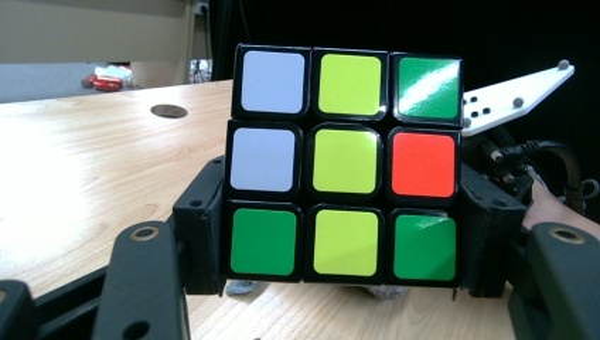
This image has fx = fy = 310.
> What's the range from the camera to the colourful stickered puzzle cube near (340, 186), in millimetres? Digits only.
83
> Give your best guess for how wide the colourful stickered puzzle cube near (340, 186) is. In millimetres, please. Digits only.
63
